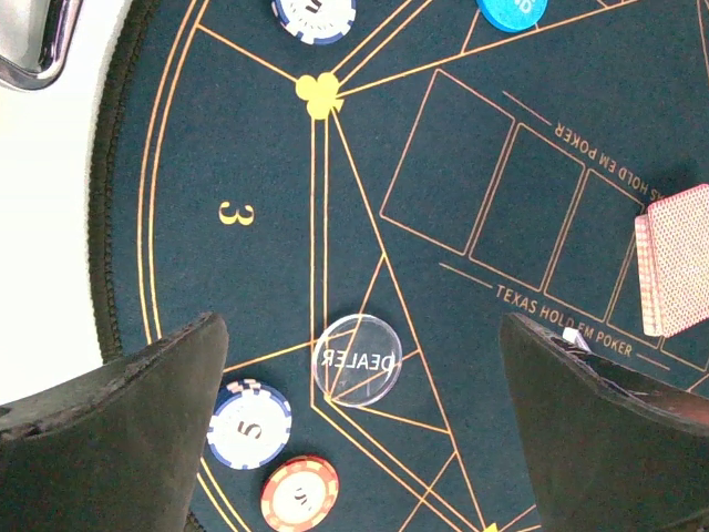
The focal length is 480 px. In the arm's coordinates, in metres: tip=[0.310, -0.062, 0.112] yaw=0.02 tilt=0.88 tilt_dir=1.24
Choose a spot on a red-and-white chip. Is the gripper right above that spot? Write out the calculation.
Red-and-white chip: at (299, 493)
Going straight down, the gripper lands at: (284, 288)
Offset right in the image ≈ 0.005 m
Offset up in the image ≈ -0.108 m
Image right, in the arm's axes = (cos(yaw), sin(yaw)) = (cos(0.02), sin(0.02)) = (1.000, 0.020)
Image up, in the arm's axes = (-sin(yaw), cos(yaw)) = (-0.020, 1.000)
Move = offset right × image right + offset up × image up = 0.005 × (1.000, 0.020) + (-0.108) × (-0.020, 1.000) = (0.007, -0.108) m
Target = tip + move = (0.310, -0.062) + (0.007, -0.108) = (0.317, -0.170) m
Length of the move = √(0.007² + (-0.108)²) = 0.108 m
Lined up (within 0.02 m)? 0.108 ≥ 0.02, so no
